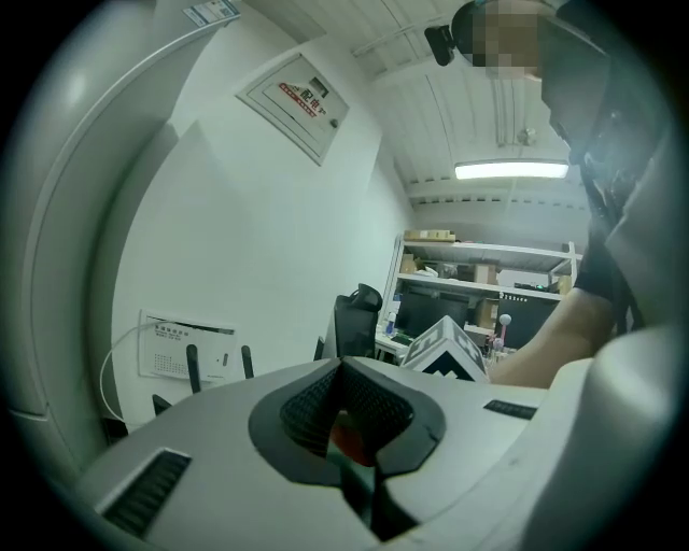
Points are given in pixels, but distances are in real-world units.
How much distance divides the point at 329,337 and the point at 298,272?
1.526 ft

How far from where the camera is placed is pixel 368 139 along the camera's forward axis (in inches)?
37.51

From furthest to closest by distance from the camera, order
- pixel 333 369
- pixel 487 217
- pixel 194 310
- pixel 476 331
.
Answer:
pixel 487 217
pixel 476 331
pixel 194 310
pixel 333 369

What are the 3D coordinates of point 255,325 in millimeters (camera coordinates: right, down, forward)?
(-332, 189, 560)

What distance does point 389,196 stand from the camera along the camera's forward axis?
5.770 ft

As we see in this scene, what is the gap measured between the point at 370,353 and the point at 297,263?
88.9 cm

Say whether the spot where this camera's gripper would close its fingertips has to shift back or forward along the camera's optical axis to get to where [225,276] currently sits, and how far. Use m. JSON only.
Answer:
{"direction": "forward", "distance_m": 0.353}

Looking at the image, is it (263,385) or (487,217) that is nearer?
(263,385)

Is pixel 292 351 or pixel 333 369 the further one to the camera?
pixel 292 351

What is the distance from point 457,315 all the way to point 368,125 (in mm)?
1675

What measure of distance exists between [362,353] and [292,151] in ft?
4.036

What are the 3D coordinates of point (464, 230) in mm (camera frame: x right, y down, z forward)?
(1867, -694, 2124)

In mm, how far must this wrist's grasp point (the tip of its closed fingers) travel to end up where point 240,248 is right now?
540

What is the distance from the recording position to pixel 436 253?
1.911 metres

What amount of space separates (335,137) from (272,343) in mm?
1067

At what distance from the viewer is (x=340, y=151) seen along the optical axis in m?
0.772

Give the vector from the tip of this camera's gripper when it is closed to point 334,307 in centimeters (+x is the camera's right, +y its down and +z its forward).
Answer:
(-5.9, 12.4, 78.8)

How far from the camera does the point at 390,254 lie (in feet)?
6.327

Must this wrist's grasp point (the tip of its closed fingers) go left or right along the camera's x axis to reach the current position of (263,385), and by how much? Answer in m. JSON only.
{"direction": "left", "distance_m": 0.049}

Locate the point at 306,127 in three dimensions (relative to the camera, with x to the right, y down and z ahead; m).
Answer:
(-0.169, -0.679, 0.581)

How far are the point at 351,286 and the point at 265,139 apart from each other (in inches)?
44.90

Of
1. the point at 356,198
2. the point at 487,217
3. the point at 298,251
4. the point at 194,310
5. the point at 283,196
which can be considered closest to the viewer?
the point at 194,310

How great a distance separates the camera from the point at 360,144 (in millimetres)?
888

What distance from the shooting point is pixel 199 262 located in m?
0.396

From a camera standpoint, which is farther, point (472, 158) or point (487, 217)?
point (487, 217)

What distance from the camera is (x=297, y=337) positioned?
723 mm

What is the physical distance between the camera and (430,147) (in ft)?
4.920
